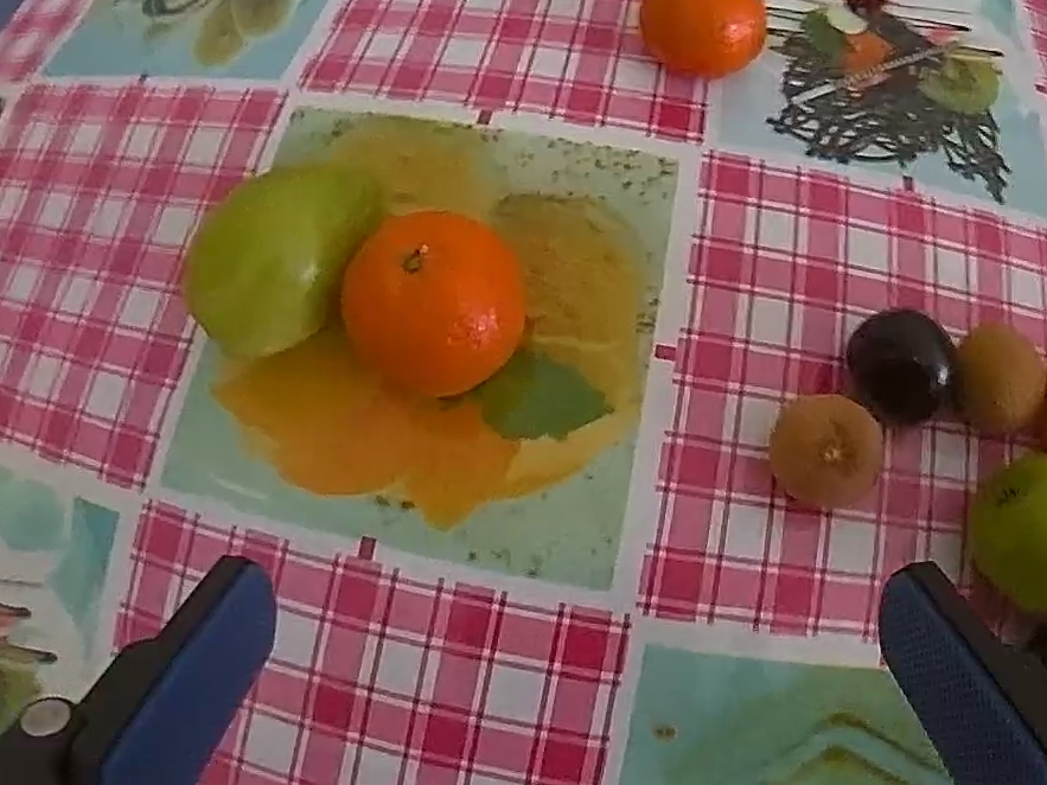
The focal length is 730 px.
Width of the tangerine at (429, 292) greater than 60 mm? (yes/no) No.
